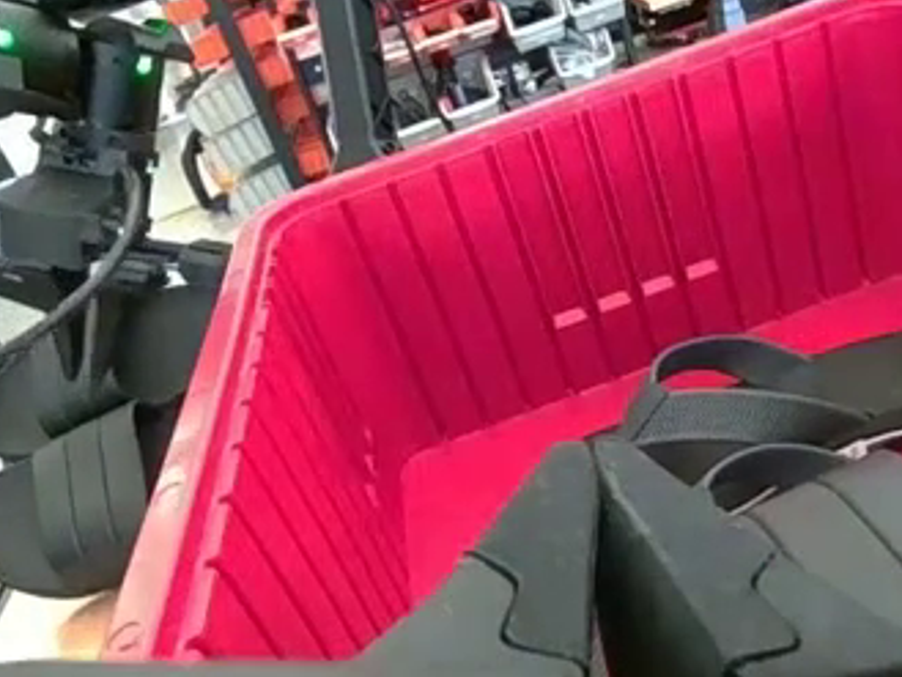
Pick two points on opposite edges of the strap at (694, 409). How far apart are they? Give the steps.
True size ≈ 11.9 cm
Endpoints: (622, 428), (813, 379)
Apparent size = √((813 - 622)² + (428 - 379)²) = 197 px
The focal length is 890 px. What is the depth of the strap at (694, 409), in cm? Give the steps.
Depth = focal length × true size / apparent size = 890 × 11.9 / 197 = 53.8 cm
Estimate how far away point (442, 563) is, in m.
0.525
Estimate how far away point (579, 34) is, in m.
2.293
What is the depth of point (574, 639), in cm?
6.1
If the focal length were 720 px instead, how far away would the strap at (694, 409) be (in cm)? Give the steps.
Depth = focal length × true size / apparent size = 720 × 11.9 / 197 = 43.5 cm
